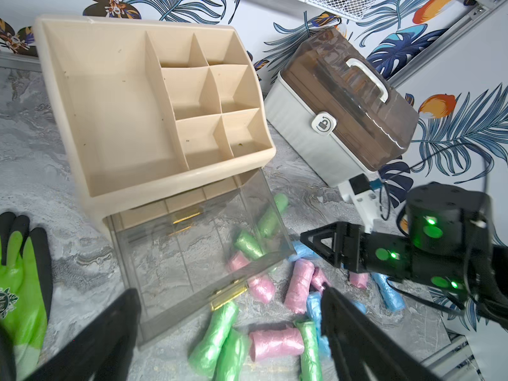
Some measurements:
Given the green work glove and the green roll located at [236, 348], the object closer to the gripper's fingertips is the green roll.
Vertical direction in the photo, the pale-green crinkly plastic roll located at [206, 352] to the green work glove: up.
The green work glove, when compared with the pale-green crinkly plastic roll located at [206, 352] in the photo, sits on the left.
